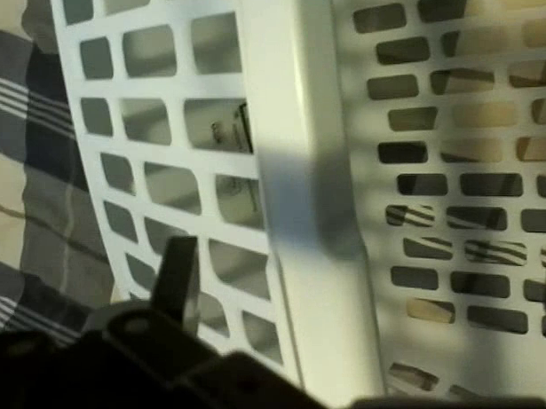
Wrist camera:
**Question:** i need the depth for the spot at column 526, row 269
**Answer:** about 598 mm

**Question:** How far do you reckon the spot at column 325, row 196 is from the spot at column 67, row 298?
**Answer:** about 694 mm

**Question:** Is the spot at column 67, row 298 at less than 500 mm from the camera? True or false?
**Answer:** false

**Question:** I need to know: is the spot at column 9, row 196 over 400 mm from the camera? True or false?
**Answer:** true

**Question:** Is it the spot at column 268, row 202 or the spot at column 443, row 120 that's closer to the camera?
**Answer:** the spot at column 268, row 202

**Question:** Relative to the camera, is the spot at column 23, row 98 nearer than the spot at column 325, row 196? True or false?
**Answer:** false

